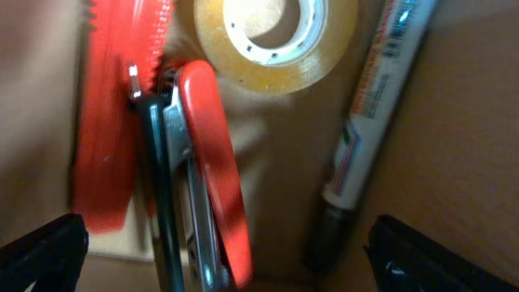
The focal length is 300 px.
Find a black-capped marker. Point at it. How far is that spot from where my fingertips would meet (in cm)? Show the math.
Where the fingertips would meet: pixel (221, 232), depth ≈ 9.5 cm
Black-capped marker: pixel (377, 107), depth ≈ 11.7 cm
Forward = object depth - fingertip depth = 11.7 - 9.5 = 2.2 cm
Right of the fingertips ≈ 6.0 cm
Down from the fingertips ≈ -4.1 cm
Distance = sqrt(forward^2 + right^2 + down^2) = sqrt(2.2^2 + 6.0^2 + (-4.1)^2) = 7.6 cm
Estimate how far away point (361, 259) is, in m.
0.13
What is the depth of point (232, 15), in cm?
10.6
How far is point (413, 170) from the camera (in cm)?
11.0
